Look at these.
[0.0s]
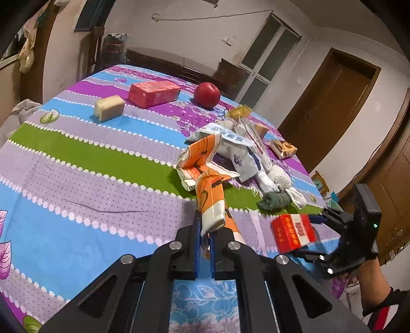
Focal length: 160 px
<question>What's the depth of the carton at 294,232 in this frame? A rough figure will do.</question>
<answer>Approximately 20 cm.</answer>
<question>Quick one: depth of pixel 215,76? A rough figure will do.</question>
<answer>Approximately 116 cm.</answer>
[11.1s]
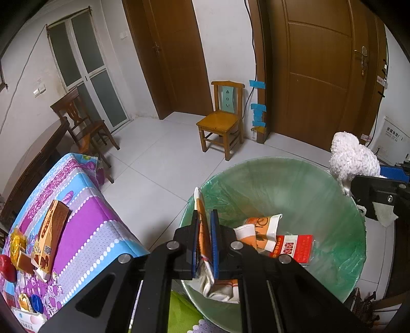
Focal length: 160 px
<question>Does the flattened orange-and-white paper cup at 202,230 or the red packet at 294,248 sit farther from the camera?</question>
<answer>The red packet.</answer>
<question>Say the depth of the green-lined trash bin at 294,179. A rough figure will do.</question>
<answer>Approximately 21 cm.</answer>
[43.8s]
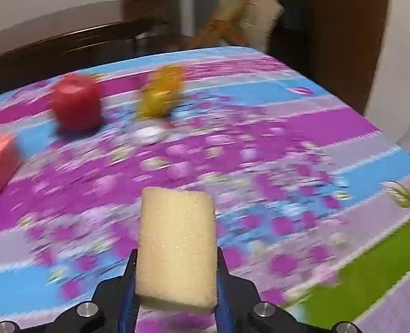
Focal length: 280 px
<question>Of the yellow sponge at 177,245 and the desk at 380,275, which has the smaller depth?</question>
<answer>The yellow sponge.</answer>
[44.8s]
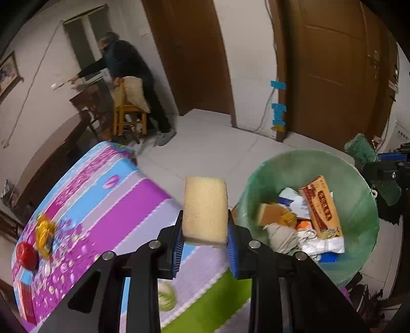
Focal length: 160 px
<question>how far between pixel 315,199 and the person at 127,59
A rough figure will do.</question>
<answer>Approximately 165 cm.</answer>
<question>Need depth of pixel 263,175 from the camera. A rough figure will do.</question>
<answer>Approximately 24 cm.</answer>
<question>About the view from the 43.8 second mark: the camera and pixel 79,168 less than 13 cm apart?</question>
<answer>No.</answer>
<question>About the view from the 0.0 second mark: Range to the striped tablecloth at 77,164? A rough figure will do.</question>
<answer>Approximately 14 cm.</answer>
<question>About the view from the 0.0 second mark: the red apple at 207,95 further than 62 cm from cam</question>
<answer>No.</answer>
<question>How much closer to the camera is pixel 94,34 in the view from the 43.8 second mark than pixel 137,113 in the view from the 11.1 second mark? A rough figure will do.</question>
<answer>125 cm.</answer>
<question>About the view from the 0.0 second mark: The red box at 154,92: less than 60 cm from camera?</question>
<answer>Yes.</answer>
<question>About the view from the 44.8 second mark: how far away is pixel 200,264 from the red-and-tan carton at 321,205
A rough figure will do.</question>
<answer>Approximately 22 cm.</answer>
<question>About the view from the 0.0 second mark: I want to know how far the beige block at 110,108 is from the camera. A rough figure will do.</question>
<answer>Approximately 21 cm.</answer>
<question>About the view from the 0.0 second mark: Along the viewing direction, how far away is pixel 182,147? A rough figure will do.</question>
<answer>Approximately 25 cm.</answer>
